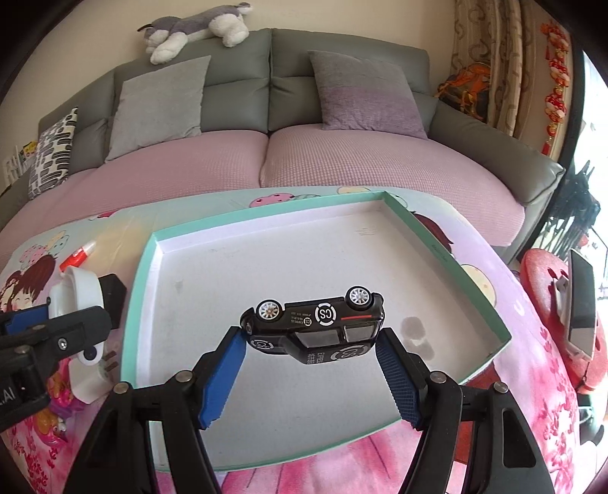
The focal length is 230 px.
What distance separates the spot at pixel column 488, row 360 from the camera? Reply in plain English. Close to 0.132 m.
Camera-to-spot at pixel column 364, row 453 range? Reply in plain English. About 0.114 m from the camera.
How far is the spot at pixel column 234, row 358 from where the picture was taken? Reply in plain English. About 0.099 m.
The spot at pixel column 156, row 105 and the spot at pixel column 420, row 355: which is further from the camera? Reply in plain English. The spot at pixel column 156, row 105 is further.
Estimate the distance between the camera and the spot at pixel column 394, row 339. Reply in plain English. About 0.100 m from the camera.
